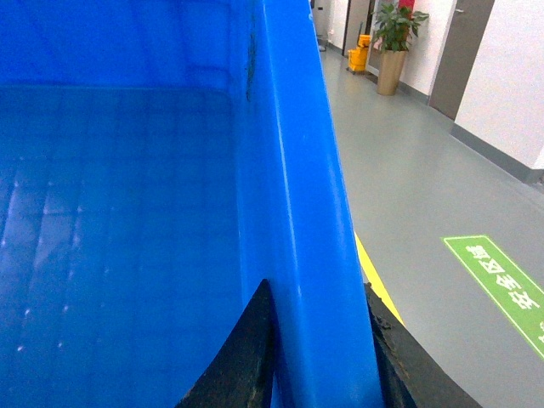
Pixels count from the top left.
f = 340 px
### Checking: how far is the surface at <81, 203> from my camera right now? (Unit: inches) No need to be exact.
about 9 inches

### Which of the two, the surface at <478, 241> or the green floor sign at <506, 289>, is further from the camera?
the surface at <478, 241>

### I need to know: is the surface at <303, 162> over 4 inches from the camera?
no

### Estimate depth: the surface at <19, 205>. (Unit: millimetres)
about 229 millimetres

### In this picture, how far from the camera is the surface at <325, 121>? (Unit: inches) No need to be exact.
about 3 inches

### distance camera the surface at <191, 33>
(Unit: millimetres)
about 218 millimetres

